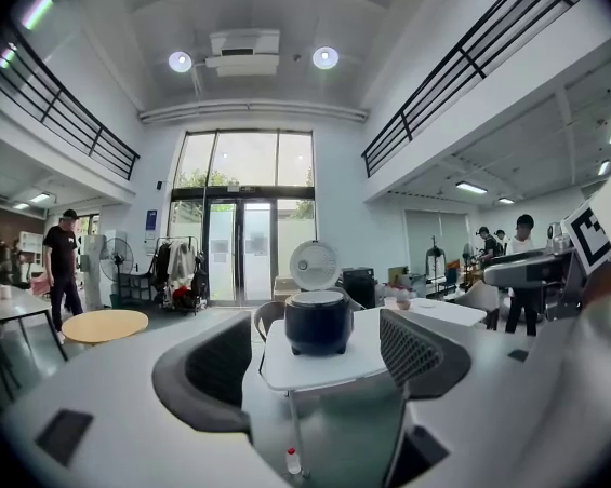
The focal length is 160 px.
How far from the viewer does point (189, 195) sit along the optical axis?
3.863m

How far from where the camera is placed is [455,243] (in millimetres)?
4567

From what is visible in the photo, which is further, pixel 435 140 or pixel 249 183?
pixel 249 183

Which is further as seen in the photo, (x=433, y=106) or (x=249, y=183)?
(x=249, y=183)

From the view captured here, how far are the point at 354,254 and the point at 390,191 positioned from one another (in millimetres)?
2119

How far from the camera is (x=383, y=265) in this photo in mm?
4095

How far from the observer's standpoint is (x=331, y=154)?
417.4cm

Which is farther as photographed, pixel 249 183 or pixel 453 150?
pixel 249 183

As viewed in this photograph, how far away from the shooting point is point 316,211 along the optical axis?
4075mm

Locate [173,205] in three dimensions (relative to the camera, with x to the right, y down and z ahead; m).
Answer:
(-3.638, -0.989, 3.852)

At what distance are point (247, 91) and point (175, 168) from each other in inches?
114.96

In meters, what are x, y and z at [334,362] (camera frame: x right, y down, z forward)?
(0.105, 0.464, 0.566)

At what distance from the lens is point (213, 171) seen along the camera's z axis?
4.027 meters

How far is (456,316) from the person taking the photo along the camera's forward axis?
737 millimetres

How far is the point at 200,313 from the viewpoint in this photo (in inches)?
129.90

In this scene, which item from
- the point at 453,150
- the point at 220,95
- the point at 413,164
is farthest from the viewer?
the point at 220,95

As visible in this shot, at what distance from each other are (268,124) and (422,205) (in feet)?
17.624

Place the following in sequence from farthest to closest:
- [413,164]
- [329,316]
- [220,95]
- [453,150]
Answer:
[220,95] > [413,164] > [453,150] > [329,316]

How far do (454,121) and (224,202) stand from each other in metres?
4.879

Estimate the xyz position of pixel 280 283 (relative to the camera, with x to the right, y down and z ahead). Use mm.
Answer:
(-532, 841, 3477)

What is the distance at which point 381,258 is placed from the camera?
4.100 m

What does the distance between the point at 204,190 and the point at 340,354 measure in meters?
4.698

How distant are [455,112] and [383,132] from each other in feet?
7.041
